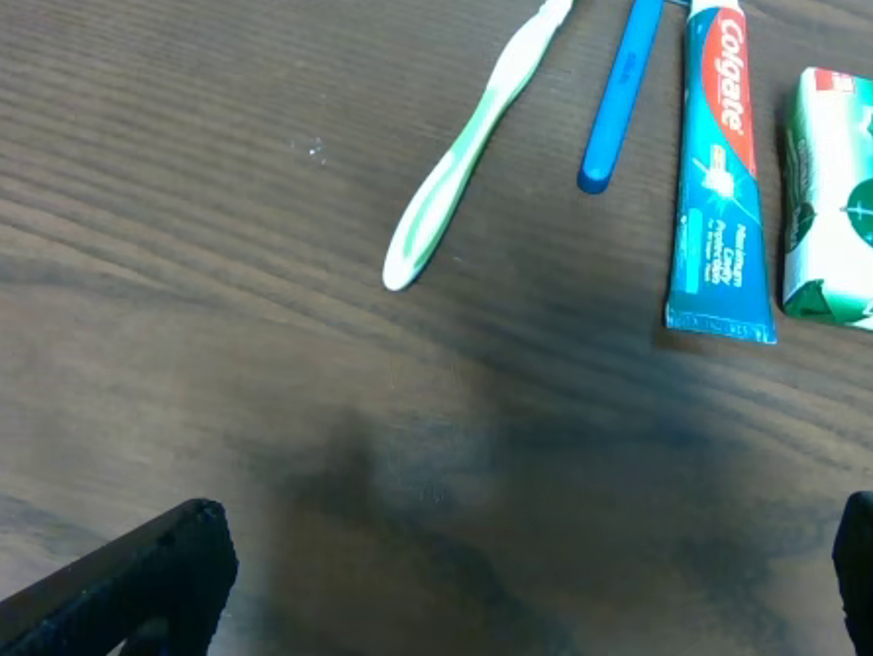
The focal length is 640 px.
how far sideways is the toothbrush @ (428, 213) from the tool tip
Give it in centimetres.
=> Roughly 2.6 centimetres left.
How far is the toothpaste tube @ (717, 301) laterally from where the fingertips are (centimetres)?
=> Close to 5.9 centimetres right.
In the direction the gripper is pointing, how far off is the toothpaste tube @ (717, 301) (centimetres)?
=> 9.9 centimetres from the fingertips.
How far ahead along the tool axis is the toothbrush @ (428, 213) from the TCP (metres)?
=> Roughly 0.112 metres ahead of the tips.
